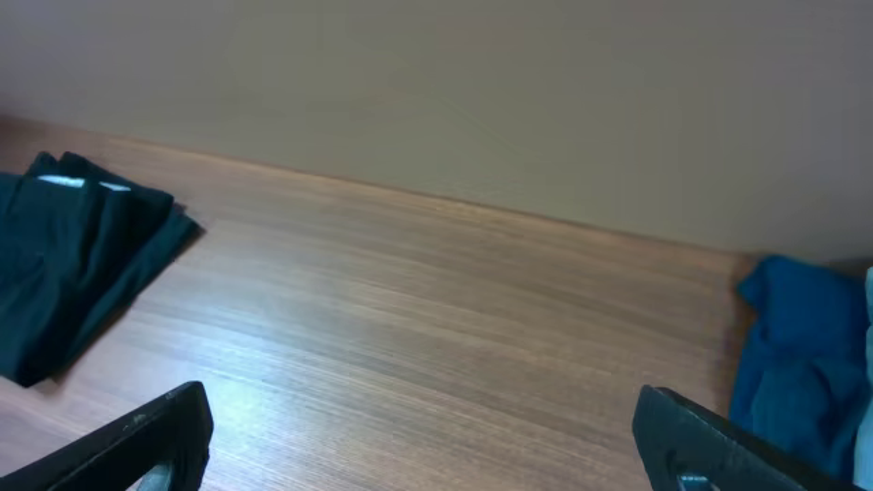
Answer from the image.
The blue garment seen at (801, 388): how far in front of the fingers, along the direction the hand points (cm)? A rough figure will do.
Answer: 21 centimetres
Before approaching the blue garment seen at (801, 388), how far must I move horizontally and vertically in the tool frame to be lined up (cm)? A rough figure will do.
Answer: right 30 centimetres and down 19 centimetres
